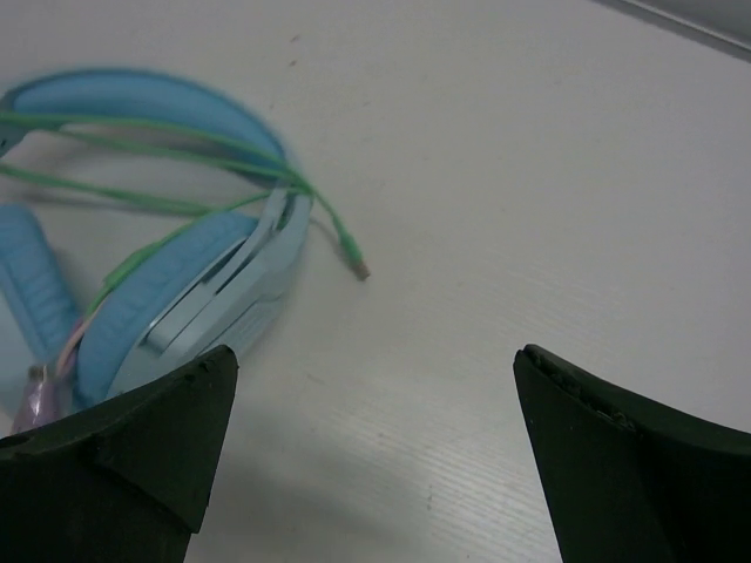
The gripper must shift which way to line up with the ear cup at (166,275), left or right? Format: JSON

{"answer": "left"}

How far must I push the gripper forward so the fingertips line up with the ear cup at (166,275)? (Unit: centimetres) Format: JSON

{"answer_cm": 5.1}

